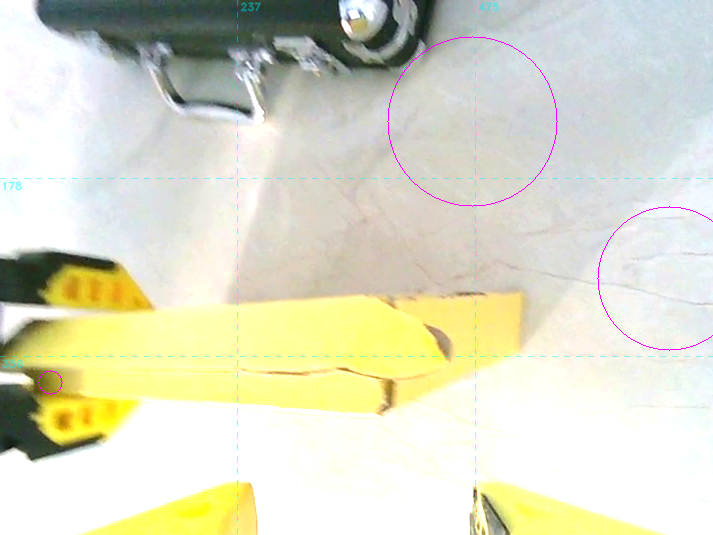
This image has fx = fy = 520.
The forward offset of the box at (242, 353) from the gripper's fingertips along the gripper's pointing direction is 6.3cm.
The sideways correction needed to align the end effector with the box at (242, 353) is 3.4cm left.
